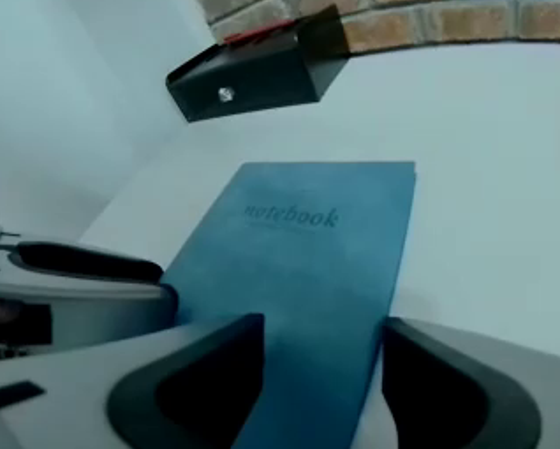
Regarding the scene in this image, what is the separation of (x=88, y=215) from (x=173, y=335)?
35.5 cm

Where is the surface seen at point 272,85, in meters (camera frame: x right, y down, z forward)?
(-0.013, -0.161, 0.286)

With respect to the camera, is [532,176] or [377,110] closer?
[532,176]

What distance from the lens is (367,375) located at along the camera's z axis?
3.91 inches

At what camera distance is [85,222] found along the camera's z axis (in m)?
0.347

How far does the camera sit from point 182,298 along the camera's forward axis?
16.7 centimetres

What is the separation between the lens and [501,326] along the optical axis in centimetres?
8.6

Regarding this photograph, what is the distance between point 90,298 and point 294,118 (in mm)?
242

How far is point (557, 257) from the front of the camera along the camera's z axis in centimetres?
8.5

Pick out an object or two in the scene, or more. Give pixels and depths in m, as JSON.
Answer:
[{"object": "notebook", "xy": [303, 250], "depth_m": 0.152}]

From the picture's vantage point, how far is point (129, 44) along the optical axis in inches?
12.78

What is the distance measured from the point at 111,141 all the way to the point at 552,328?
0.479 m

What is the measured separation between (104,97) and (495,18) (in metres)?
0.529

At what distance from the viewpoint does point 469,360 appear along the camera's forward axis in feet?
0.201

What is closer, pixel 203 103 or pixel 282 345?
pixel 282 345

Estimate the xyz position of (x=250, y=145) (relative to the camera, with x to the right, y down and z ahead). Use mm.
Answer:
(-32, -83, 273)

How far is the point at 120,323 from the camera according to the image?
0.403 feet

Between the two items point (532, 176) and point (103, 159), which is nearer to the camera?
point (532, 176)
